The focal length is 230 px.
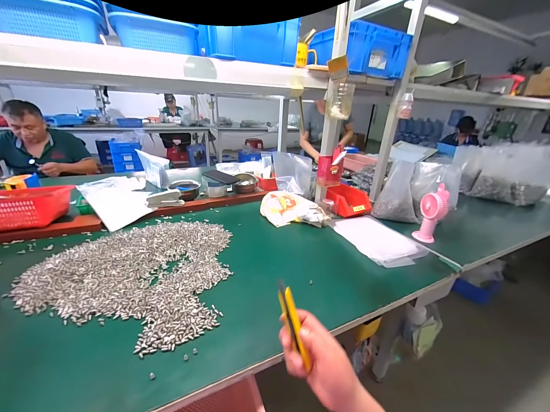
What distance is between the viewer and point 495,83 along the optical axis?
121.4 centimetres

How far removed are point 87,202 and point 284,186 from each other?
27.27 inches

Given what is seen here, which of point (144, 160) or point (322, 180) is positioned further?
point (144, 160)

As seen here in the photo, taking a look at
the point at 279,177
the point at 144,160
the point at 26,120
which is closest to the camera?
the point at 279,177

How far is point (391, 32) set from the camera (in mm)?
746

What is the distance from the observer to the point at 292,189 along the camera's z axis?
36.52 inches

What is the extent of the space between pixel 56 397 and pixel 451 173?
3.731 ft

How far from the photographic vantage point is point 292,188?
929 millimetres

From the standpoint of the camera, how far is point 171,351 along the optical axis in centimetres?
38.2

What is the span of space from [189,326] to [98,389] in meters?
0.14

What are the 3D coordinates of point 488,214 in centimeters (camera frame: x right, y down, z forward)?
(114.6, 4.8, 124.9)

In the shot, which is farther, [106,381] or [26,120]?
[26,120]

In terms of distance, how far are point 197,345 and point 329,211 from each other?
2.132 feet

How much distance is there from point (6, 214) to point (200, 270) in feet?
2.00

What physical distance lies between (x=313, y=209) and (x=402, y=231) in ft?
1.17

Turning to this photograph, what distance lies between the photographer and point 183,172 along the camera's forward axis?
1.28 metres

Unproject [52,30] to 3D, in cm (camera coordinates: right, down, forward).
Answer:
(-47.8, -37.8, 49.8)

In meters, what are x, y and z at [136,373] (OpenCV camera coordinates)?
(-0.211, 0.255, 0.352)

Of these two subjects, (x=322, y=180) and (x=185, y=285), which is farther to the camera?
(x=322, y=180)

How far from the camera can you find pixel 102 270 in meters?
0.55

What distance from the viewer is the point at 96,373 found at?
0.36 m

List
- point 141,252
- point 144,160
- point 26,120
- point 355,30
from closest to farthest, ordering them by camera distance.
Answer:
1. point 141,252
2. point 355,30
3. point 144,160
4. point 26,120

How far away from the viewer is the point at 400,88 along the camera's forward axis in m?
0.87
